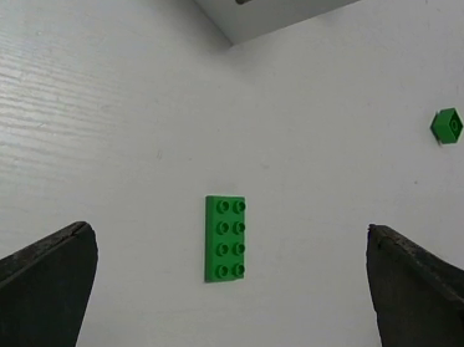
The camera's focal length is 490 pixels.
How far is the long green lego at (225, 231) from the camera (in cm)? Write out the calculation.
Actual span ≈ 6.4 cm
Endpoints: (225, 195), (225, 281)
Span in the image = 281 - 195 = 86 px
Distance = focal length * actual span / span in the image = 490 * 6.4 / 86 = 36.5 cm
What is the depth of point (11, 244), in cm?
27.8
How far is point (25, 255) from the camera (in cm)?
11.2
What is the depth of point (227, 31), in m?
0.38
